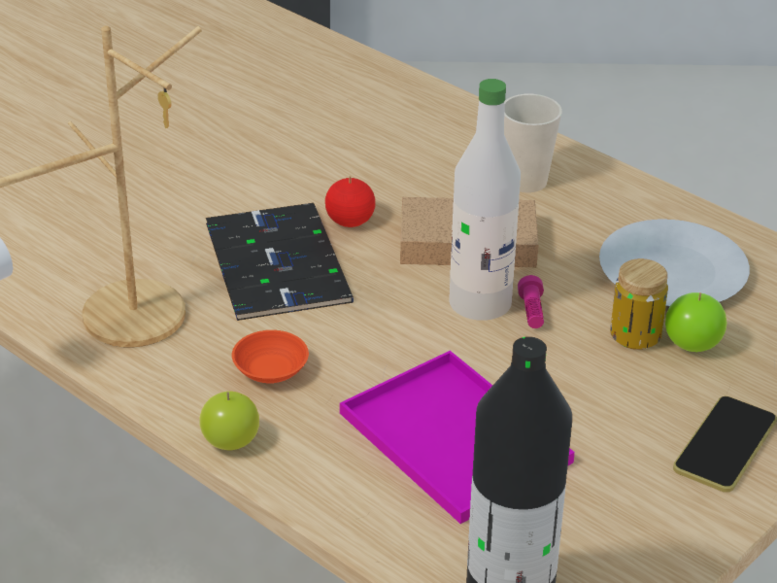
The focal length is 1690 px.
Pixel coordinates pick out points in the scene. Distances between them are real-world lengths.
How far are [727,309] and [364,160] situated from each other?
21.63 inches

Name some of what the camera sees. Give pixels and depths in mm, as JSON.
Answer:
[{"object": "phone", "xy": [725, 444], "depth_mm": 1843}, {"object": "bottle", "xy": [519, 473], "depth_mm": 1524}]

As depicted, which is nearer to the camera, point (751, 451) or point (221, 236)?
point (751, 451)

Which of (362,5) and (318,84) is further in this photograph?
(362,5)

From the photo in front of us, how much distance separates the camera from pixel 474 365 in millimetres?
1957

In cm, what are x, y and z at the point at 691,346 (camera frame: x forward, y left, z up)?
(195.6, -35.0, -6.3)

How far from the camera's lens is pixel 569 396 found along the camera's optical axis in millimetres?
1916

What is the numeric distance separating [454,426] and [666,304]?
0.33 meters

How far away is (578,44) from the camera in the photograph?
172.33 inches

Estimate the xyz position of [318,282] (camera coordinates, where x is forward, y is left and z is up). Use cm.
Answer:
(206.7, 8.6, 1.1)

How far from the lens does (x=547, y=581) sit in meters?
1.63

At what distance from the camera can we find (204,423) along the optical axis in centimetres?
181.1

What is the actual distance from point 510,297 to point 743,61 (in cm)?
257.0

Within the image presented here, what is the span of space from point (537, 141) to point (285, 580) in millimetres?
1095

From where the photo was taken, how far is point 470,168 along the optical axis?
6.285ft

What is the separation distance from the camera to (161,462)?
318.1 centimetres

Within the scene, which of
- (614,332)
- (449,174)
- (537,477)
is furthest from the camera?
(449,174)

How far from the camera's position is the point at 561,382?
1936 mm
